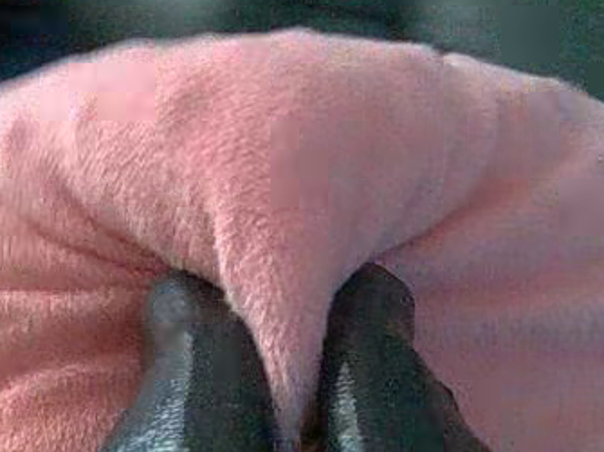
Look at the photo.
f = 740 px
Length of the straight line joining the spot at column 581, row 148 and the spot at column 365, row 353 (cm)? A rough figure will do. Return JSON.
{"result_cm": 8}
Please report the distance between the lens and the spot at column 240, row 334. Answer in cm. A rough figure will do. Return JSON.
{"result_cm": 7}
What is the distance between the camera and the spot at column 323, row 63 (cm)? A rough figure will do. Return JSON.
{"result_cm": 9}
Please compare the spot at column 109, row 269 and the spot at column 581, row 148 and say which is nearer to the camera. Return JSON.
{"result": "spot at column 109, row 269"}
